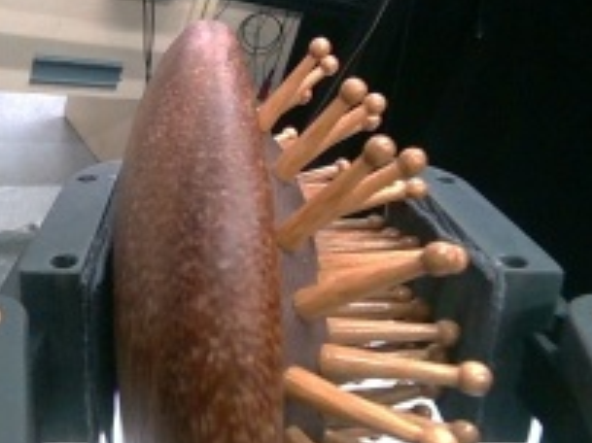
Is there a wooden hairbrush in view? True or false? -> True.
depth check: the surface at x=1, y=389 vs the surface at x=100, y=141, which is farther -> The surface at x=100, y=141.
